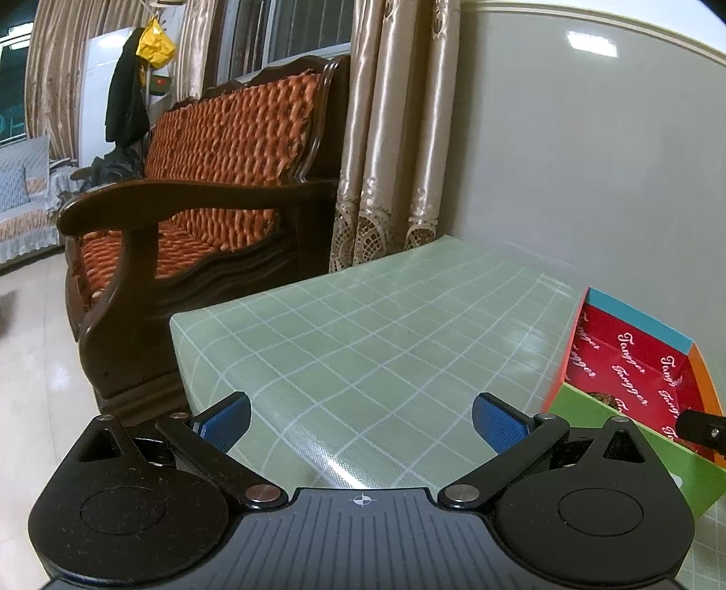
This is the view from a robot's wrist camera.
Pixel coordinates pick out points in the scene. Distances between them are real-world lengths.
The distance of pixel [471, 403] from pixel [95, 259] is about 86cm.
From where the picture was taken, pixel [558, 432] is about 8cm away.
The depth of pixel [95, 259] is 64cm.
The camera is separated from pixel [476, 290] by 42cm.
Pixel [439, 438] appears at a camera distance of 20cm.
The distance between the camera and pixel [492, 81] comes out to 53cm.
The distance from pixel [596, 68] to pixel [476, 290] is 51cm.
